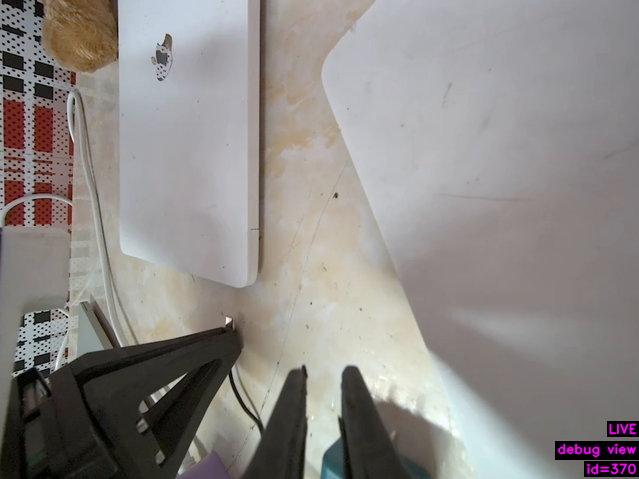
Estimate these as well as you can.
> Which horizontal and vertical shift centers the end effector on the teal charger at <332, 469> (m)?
Approximately 0.005 m to the right and 0.048 m down.
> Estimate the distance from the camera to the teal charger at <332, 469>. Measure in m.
Somewhere near 0.120 m.
